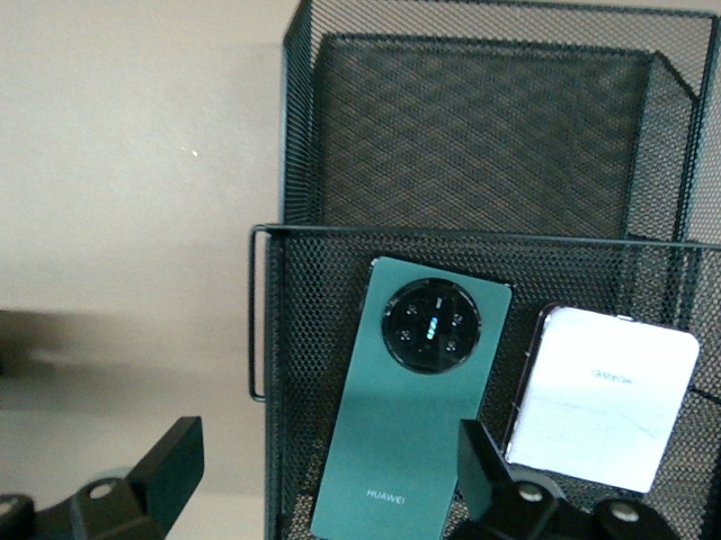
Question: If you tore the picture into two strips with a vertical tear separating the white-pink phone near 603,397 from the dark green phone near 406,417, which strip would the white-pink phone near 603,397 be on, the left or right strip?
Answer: Right.

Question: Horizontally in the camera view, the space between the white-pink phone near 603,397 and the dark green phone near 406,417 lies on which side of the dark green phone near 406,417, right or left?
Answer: Right.

